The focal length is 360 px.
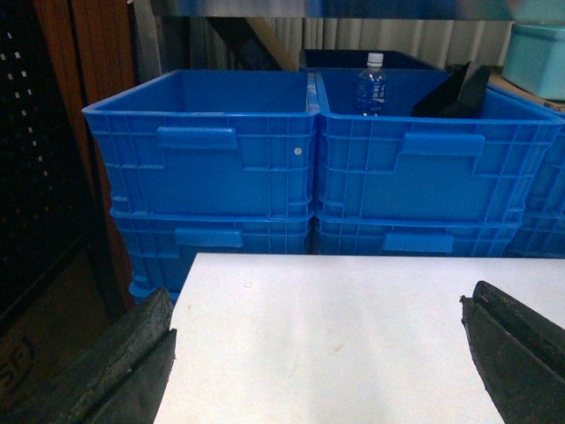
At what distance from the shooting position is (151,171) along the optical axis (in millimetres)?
499

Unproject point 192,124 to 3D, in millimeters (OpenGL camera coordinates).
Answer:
(-125, 124, -458)

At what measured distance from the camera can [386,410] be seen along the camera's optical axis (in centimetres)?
33.5

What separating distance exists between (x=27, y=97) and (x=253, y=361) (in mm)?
753

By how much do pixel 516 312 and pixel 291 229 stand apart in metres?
0.46

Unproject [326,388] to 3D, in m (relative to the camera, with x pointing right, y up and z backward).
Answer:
(0.035, -0.167, -0.354)

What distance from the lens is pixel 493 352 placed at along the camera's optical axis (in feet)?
0.30

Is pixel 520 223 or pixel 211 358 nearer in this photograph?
pixel 211 358

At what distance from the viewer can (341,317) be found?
1.436 ft

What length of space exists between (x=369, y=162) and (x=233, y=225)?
0.716 feet

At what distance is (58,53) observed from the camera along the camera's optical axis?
0.79 meters

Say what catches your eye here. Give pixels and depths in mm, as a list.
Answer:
- dark brown panel [52, 176]: 825 mm

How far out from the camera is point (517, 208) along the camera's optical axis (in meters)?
0.52

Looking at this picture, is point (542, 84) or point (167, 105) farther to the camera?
point (167, 105)

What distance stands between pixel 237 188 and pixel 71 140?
604 mm

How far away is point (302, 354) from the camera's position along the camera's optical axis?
39.0 cm

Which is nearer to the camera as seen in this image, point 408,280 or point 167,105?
point 408,280

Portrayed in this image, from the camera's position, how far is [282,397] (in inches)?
13.62
